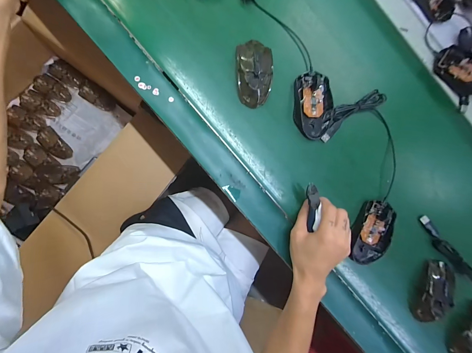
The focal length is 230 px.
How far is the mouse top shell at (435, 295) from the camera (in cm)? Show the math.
Endpoints: (445, 262), (424, 322)
Actual size ≈ 11.2 cm
Size in pixels = sqrt((445 - 424)^2 + (322 - 262)^2) = 64 px
Depth = focal length * actual size / size in pixels = 230 * 11.2 / 64 = 40.2 cm
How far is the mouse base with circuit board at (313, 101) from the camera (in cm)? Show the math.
Endpoints: (314, 71), (312, 140)
Actual size ≈ 11.8 cm
Size in pixels = sqrt((314 - 312)^2 + (140 - 71)^2) = 69 px
Depth = focal length * actual size / size in pixels = 230 * 11.8 / 69 = 39.3 cm
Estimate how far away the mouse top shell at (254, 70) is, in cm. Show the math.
Endpoints: (253, 40), (256, 108)
Actual size ≈ 11.5 cm
Size in pixels = sqrt((256 - 253)^2 + (108 - 40)^2) = 68 px
Depth = focal length * actual size / size in pixels = 230 * 11.5 / 68 = 38.9 cm
